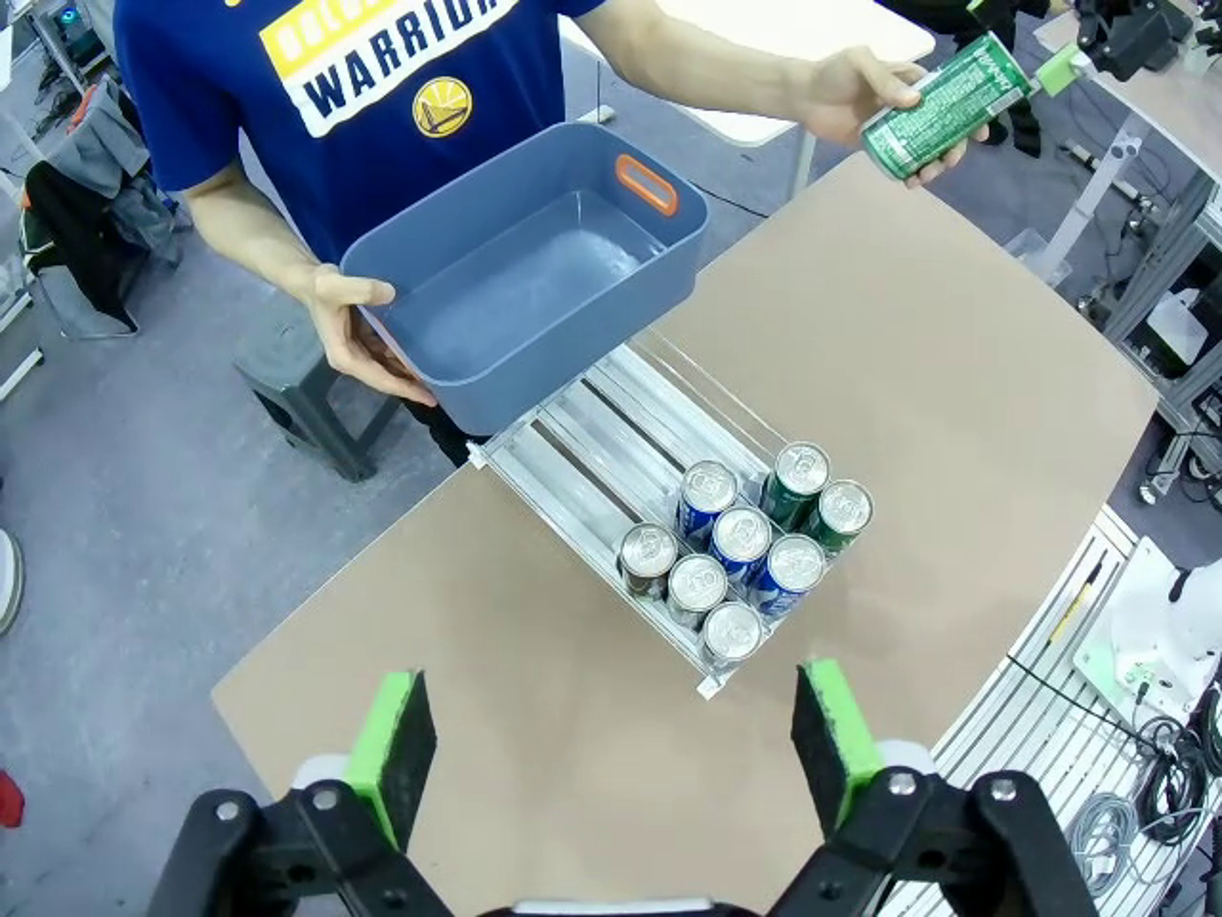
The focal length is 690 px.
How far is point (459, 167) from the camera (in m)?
0.666
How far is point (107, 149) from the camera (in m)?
1.548
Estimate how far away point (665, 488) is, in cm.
75.6
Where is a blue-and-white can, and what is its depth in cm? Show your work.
Pixel: (795, 564)
Edge pixels: (768, 557), (804, 594)
Span in the image = sqrt((804 - 768)^2 + (594 - 557)^2) = 52 px
Actual span ≈ 4.6 cm
Depth = focal length * actual span / span in the image = 690 * 4.6 / 52 = 61.0 cm
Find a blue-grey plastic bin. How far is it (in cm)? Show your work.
Pixel: (545, 256)
Edge pixels: (401, 354), (666, 169)
Span in the image = sqrt((666 - 401)^2 + (354 - 169)^2) = 323 px
Actual span ≈ 28.9 cm
Depth = focal length * actual span / span in the image = 690 * 28.9 / 323 = 61.7 cm
